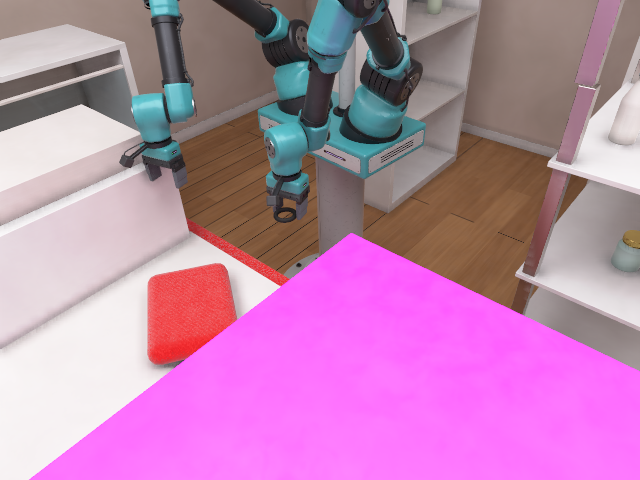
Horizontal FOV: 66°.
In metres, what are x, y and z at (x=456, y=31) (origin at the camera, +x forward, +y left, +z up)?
(2.551, -0.713, 1.088)

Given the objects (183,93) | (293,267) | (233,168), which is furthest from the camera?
(233,168)

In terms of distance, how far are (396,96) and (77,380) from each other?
3.434 ft

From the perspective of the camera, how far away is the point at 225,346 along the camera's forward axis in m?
0.609

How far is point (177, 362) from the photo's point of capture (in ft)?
3.836

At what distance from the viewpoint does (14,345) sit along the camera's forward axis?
1.225 m

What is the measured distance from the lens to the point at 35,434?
1.031 m

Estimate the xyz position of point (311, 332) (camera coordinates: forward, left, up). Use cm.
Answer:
(62.3, 1.1, -11.8)

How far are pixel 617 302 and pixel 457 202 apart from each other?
4.600ft

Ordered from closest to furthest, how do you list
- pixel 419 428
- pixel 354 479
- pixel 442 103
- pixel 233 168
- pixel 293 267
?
pixel 354 479, pixel 419 428, pixel 293 267, pixel 442 103, pixel 233 168

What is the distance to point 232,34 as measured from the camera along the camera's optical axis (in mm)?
3246

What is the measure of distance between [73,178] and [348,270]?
0.862 m

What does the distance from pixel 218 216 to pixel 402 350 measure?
2.095m

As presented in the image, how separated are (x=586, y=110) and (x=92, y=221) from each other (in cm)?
120.7

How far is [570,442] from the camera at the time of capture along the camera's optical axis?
49.8 centimetres

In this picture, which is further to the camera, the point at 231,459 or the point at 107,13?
the point at 107,13

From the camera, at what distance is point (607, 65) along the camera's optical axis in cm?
254.2

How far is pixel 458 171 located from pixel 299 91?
1.591m

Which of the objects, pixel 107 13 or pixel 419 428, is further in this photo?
pixel 107 13

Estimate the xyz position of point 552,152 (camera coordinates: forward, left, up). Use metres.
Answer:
(2.943, -1.400, 0.527)

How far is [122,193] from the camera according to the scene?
1307mm

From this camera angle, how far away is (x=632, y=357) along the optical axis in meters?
1.525

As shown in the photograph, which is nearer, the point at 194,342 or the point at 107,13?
the point at 194,342
